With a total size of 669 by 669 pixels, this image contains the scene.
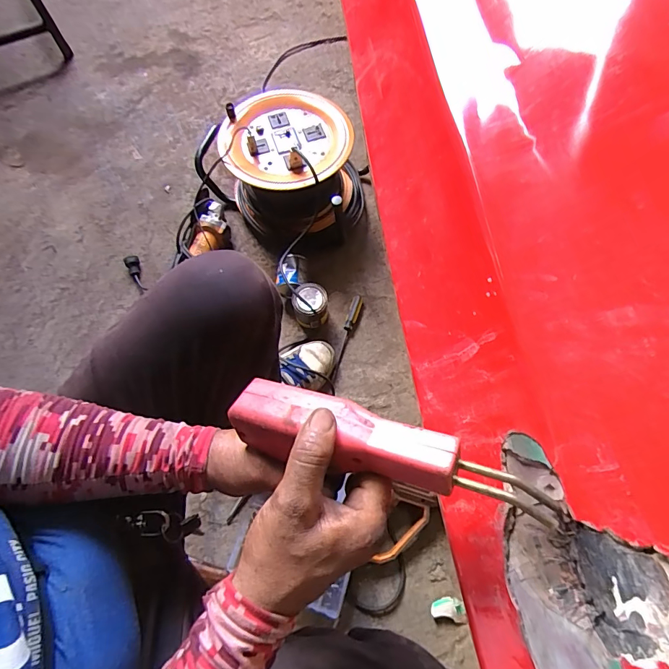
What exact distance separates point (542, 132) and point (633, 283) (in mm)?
127

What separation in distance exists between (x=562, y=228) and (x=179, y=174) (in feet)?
3.59

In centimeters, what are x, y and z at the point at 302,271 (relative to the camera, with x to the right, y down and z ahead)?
(-7.3, -14.3, 91.6)

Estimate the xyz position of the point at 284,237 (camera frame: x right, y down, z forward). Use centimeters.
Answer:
(-12.5, -24.2, 100.8)

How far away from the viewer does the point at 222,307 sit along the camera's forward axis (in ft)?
1.25

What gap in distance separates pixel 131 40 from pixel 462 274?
1.69 meters

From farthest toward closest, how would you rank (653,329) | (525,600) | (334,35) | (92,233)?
(334,35), (92,233), (525,600), (653,329)

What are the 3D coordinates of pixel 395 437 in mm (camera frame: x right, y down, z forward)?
(40, 67, 264)

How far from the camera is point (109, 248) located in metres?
1.02

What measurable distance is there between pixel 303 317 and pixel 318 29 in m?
1.17

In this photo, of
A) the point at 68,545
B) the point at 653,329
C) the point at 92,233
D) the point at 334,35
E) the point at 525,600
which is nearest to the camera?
the point at 653,329

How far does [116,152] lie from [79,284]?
47.6cm

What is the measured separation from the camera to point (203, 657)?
0.23 m

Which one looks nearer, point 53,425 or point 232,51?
point 53,425

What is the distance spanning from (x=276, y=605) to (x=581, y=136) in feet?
1.16

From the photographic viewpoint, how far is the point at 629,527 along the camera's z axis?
0.22 metres

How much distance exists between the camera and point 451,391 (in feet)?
1.03

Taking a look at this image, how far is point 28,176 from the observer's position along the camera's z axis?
1.16 m

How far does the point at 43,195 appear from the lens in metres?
1.12

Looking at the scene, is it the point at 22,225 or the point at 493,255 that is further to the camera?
the point at 22,225

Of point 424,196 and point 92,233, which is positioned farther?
point 92,233

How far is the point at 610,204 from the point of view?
0.25 m

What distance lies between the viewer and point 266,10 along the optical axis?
4.762 feet
